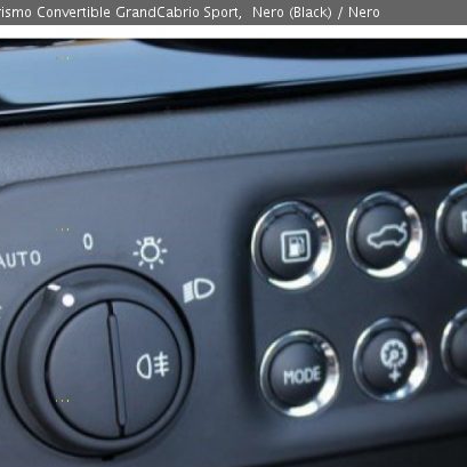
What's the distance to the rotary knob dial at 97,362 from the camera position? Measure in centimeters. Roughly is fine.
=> I'd say 55 centimeters.
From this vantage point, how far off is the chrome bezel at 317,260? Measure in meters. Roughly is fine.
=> Maybe 0.58 meters.
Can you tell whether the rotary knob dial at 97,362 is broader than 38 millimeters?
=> yep
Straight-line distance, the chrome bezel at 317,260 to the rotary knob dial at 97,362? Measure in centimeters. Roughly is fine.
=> About 7 centimeters, straight-line.
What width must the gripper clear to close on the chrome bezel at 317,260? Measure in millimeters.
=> Looks like 24 millimeters.
